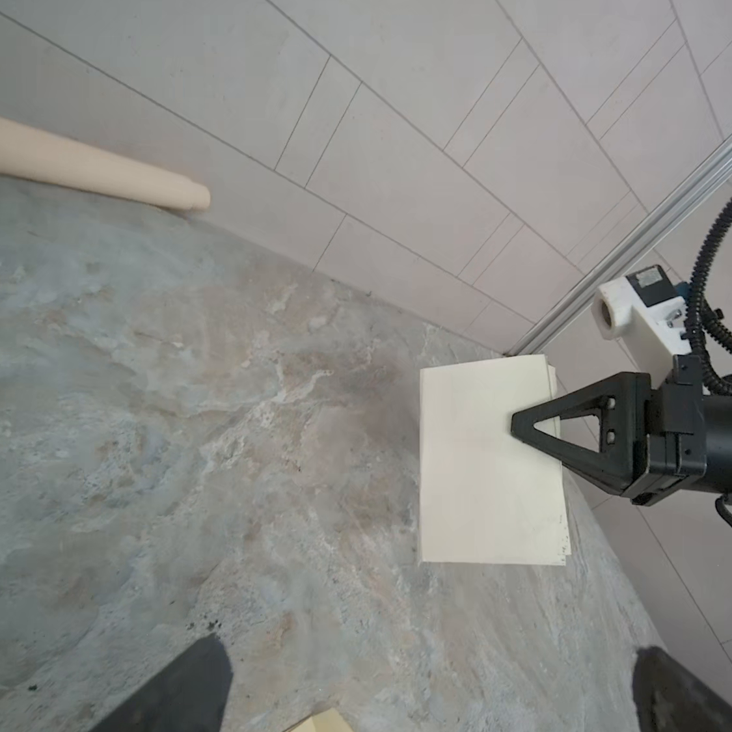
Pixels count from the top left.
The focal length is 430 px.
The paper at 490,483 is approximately 94 mm in width.
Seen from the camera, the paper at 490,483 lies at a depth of 296 mm.
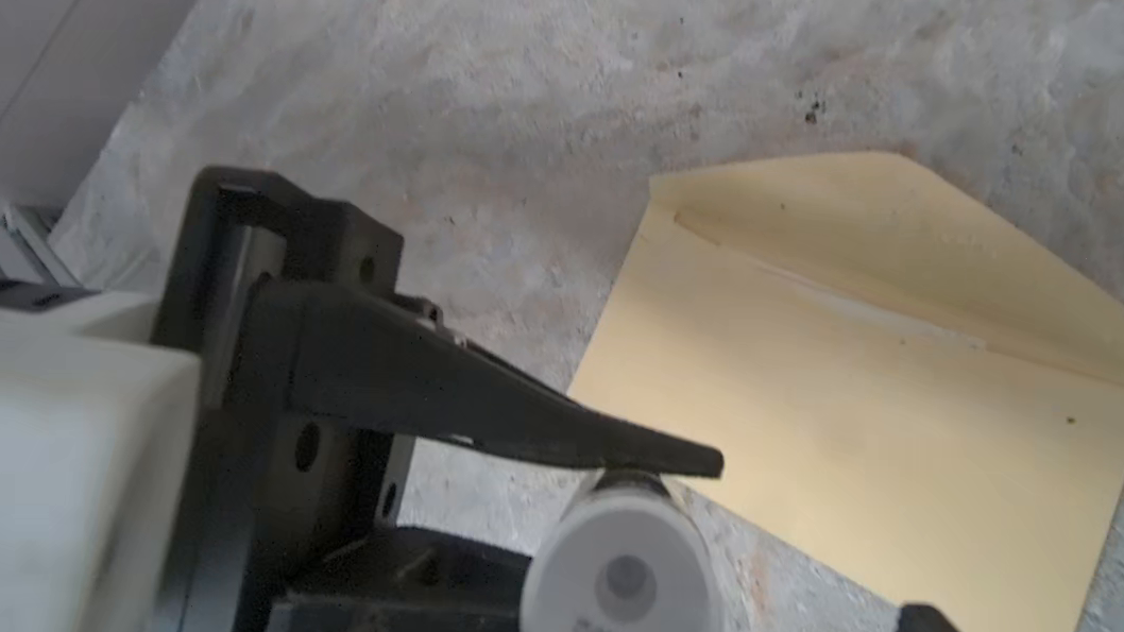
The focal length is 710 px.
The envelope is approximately 155 mm in width.
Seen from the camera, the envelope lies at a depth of 293 mm.
